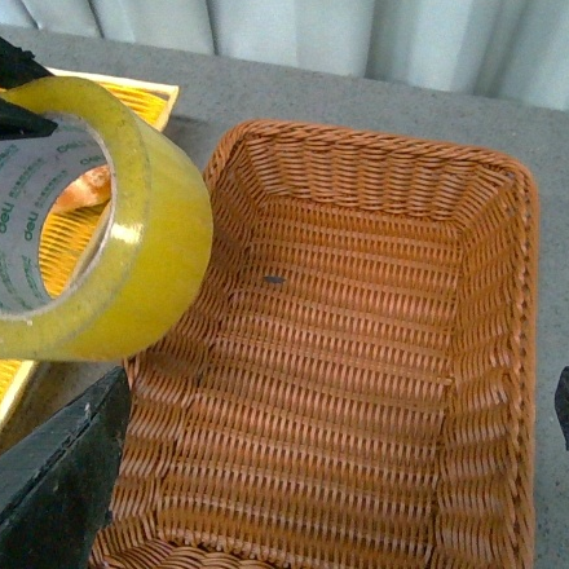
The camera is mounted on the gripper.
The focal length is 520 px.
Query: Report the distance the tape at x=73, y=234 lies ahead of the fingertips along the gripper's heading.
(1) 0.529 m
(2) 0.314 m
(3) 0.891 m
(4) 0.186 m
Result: (2)
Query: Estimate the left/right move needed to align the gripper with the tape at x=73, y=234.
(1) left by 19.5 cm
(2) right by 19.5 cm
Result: (1)
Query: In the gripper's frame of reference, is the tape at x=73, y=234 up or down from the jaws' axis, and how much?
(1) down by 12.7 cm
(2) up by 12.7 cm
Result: (1)
